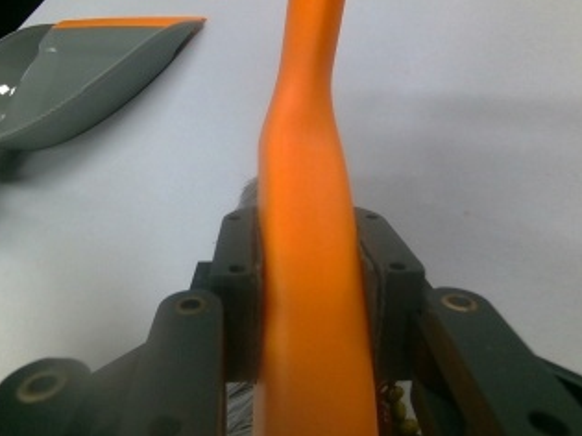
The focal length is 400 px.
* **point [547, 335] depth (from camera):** 117 millimetres
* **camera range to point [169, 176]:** 202 millimetres
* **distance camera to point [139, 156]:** 218 millimetres
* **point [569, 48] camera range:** 161 millimetres
